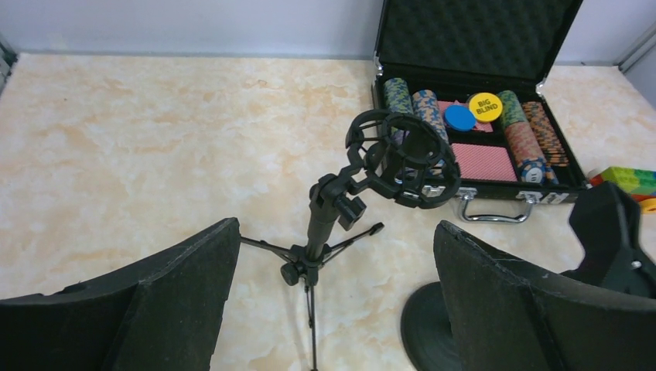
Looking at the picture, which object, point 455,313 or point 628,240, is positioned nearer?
point 455,313

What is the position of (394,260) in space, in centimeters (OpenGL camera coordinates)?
(7.3, -9.0, -40.3)

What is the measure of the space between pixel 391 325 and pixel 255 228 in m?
0.188

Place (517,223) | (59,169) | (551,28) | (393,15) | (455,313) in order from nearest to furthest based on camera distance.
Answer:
(455,313)
(59,169)
(517,223)
(393,15)
(551,28)

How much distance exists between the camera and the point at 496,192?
0.448m

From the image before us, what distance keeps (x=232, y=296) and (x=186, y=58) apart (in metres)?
0.389

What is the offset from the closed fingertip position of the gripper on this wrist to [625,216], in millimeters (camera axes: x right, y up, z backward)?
(165, 2, -37)

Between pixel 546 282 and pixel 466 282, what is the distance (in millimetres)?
33

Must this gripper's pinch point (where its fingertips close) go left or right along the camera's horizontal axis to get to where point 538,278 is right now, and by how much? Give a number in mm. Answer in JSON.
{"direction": "right", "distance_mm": 51}

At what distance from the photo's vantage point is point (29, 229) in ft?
1.165

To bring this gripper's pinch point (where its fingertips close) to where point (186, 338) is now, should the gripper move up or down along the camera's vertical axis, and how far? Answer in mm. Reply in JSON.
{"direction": "down", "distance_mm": 26}

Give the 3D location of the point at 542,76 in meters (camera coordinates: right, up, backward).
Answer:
(0.356, 0.185, -0.563)

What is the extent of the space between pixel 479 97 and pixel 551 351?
533mm

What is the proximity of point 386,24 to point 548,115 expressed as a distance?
11.78 inches

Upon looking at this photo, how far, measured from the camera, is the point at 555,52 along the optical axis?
53.7 centimetres

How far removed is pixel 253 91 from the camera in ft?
1.688

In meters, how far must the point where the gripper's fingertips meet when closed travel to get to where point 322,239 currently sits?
0.120

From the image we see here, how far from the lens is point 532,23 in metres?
0.521

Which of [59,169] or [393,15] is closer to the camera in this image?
[59,169]

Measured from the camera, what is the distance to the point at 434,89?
53.6cm

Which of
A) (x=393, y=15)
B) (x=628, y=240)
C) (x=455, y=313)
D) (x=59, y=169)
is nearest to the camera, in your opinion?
(x=455, y=313)

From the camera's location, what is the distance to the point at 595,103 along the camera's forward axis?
64.1cm

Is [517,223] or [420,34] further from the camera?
[420,34]

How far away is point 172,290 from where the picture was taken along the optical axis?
0.089m

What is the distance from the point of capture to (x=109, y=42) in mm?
525

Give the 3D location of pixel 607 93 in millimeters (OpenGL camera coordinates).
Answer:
(552, 186, -664)

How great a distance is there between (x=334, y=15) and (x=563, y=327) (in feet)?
1.912
